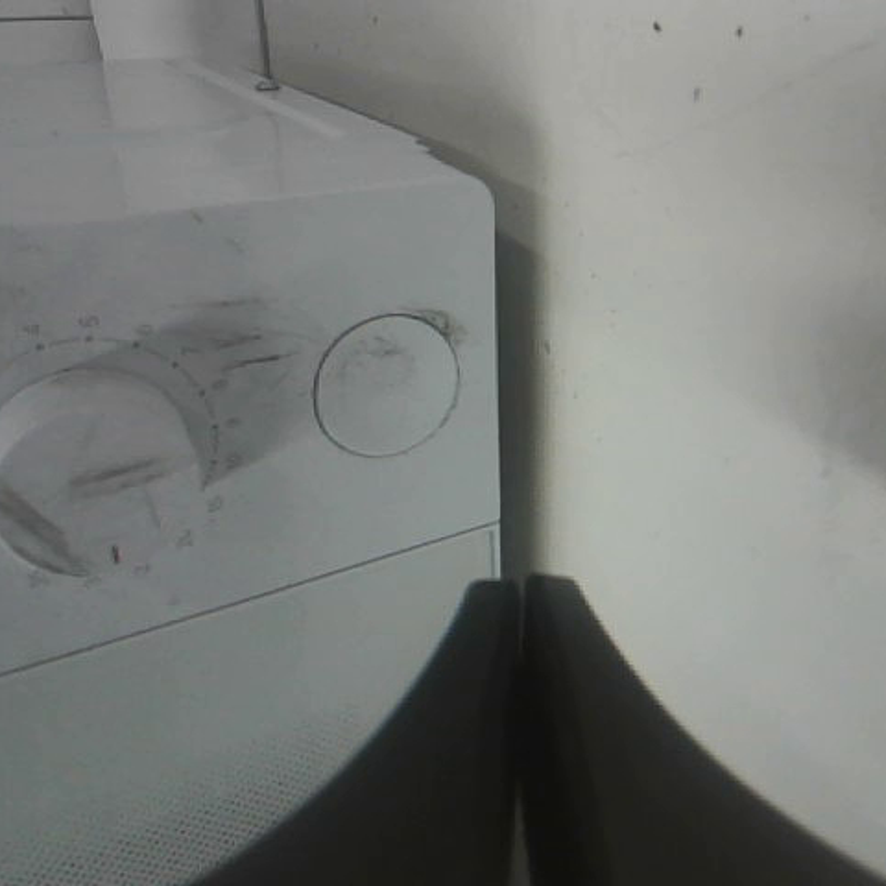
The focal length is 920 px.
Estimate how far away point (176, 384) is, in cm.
18.8
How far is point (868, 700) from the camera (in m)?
0.161
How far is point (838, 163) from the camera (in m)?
0.143
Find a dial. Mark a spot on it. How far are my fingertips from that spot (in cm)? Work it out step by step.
Where the fingertips would meet: pixel (516, 646), depth ≈ 12.0 cm
Dial: pixel (91, 466), depth ≈ 17.0 cm
Forward = object depth - fingertip depth = 17.0 - 12.0 = 5.0 cm
Right of the fingertips ≈ -7.8 cm
Down from the fingertips ≈ -2.1 cm
Distance = √(forward² + right² + down²) = √(5.0² + (-7.8)² + (-2.1)²) = 9.5 cm
